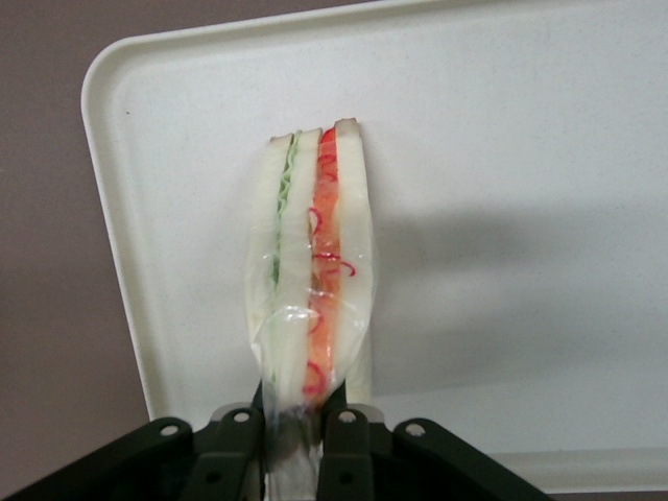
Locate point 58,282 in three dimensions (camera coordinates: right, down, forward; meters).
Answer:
(-0.166, 0.016, 0.240)

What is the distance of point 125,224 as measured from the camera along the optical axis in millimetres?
224

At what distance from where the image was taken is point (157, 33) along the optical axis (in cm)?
20.5

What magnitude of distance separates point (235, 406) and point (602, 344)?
0.664 ft

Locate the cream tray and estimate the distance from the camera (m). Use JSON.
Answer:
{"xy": [522, 209], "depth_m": 0.209}

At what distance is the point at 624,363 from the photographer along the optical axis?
0.729 feet

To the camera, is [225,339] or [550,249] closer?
[550,249]

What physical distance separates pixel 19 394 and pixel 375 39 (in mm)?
302

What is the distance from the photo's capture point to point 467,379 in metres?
0.231

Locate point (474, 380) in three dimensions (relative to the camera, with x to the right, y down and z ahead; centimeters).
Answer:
(7.9, 7.1, 23.1)

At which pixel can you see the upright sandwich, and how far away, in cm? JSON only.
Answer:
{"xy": [314, 283], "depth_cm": 14.6}

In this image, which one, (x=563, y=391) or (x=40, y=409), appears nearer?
(x=563, y=391)

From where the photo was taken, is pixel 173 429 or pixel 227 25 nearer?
pixel 173 429

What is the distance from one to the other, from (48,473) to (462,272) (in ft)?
0.983

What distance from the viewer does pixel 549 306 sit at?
0.716 ft

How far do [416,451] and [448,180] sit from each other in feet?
0.470

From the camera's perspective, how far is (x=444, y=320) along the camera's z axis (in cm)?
22.5

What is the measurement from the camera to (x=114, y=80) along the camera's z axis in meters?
0.207

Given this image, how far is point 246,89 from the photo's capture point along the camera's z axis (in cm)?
20.6
